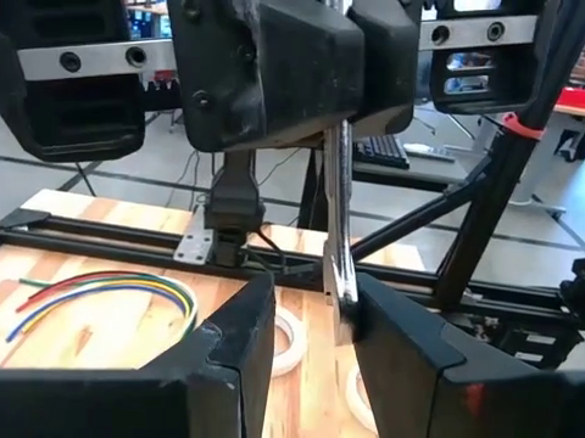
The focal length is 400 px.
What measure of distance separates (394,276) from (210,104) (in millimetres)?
609

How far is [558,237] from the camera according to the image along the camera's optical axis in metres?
2.750

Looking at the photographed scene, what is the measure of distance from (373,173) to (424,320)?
106.8 cm

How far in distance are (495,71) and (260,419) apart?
0.484 feet

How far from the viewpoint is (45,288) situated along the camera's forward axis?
0.551m

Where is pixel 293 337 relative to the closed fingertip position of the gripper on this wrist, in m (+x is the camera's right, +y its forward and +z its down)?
(-0.007, 0.417, 0.139)

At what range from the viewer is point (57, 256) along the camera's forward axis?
619mm

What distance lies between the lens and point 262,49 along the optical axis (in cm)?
8.4

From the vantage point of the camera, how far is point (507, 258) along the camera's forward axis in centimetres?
241.3

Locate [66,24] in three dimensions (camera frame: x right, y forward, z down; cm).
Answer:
(-7.2, 12.3, -6.2)

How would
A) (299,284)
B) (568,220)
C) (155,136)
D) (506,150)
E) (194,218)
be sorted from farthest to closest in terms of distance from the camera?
(155,136)
(568,220)
(194,218)
(299,284)
(506,150)

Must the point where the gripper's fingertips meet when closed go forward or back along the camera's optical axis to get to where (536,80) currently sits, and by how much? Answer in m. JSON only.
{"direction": "forward", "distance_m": 0.036}

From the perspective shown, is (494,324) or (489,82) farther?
(494,324)

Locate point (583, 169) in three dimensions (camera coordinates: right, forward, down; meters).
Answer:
(2.947, 4.062, -0.501)

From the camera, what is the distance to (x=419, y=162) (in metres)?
1.188

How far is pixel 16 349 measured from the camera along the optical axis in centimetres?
46.4

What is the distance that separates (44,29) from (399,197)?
9.601 ft

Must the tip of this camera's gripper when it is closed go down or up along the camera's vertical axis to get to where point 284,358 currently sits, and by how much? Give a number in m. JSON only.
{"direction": "down", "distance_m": 0.156}

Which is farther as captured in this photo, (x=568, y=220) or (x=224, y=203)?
(x=568, y=220)

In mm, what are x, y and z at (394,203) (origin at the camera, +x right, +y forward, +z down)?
(717, 2823, -108)

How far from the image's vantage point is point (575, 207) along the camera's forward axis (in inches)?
128.29

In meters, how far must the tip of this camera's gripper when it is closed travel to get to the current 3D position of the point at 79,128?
0.099

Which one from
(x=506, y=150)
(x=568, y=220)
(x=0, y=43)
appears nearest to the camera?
(x=0, y=43)

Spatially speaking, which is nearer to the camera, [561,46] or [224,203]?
[561,46]

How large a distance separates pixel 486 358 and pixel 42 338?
0.561m

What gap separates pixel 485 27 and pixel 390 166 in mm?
1004

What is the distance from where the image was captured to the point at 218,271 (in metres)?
0.629
